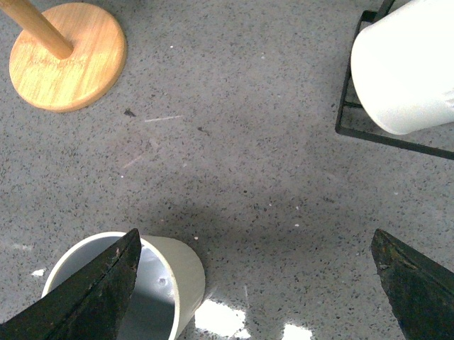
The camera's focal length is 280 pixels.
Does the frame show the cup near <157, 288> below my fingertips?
Yes
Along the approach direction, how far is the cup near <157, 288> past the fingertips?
3.3 in
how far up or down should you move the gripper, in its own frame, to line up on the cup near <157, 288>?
Down: 5.4 in
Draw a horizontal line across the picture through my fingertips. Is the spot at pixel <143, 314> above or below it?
Below
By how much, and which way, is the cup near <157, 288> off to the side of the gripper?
Left: 2.7 in
